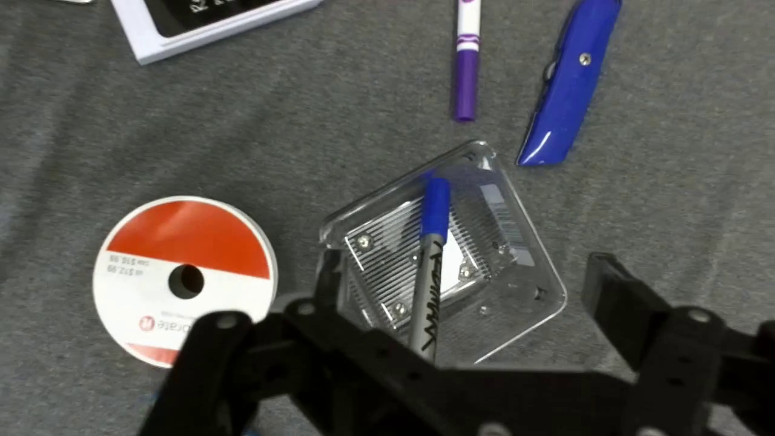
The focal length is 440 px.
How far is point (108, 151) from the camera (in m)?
0.272
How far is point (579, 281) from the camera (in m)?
0.307
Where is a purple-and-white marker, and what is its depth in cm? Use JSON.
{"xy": [467, 85], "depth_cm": 28.8}
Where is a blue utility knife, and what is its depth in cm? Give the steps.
Position in the image: (568, 85)
Opposite edges: (550, 75), (594, 90)
Size in the image = √((594 - 550)² + (90 - 75)²) = 46 px
Actual size ≈ 3.2 cm
Depth = focal length × actual size / size in the image = 440 × 3.2 / 46 = 30.6 cm
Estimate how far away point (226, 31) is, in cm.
27.4
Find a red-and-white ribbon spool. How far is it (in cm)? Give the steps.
Position in the image: (134, 260)
Opposite edges: (99, 316), (262, 230)
Size in the image = √((262 - 99)² + (316 - 230)²) = 184 px
Actual size ≈ 10.0 cm
Depth = focal length × actual size / size in the image = 440 × 10.0 / 184 = 23.9 cm
